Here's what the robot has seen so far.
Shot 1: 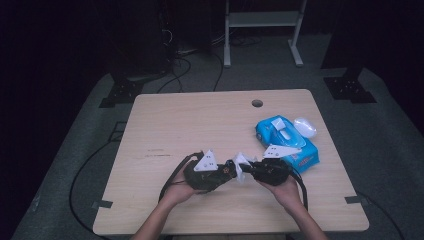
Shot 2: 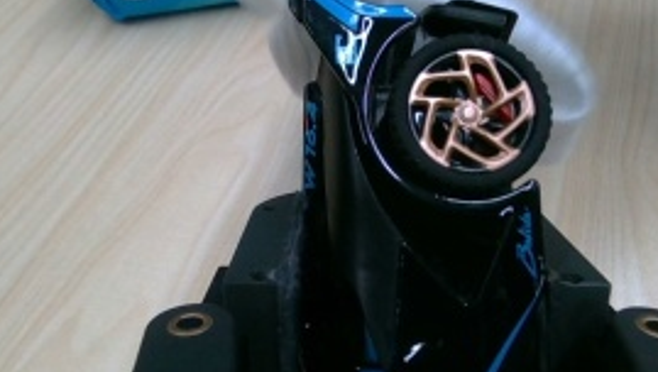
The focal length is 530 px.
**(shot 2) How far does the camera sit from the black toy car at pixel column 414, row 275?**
roughly 7.1 centimetres

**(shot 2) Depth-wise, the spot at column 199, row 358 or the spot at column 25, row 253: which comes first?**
the spot at column 199, row 358

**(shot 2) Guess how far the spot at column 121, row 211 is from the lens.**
roughly 21.6 centimetres

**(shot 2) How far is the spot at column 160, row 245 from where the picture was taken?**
roughly 20.4 centimetres

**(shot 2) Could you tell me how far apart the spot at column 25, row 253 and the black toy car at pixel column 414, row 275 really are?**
roughly 19.0 centimetres

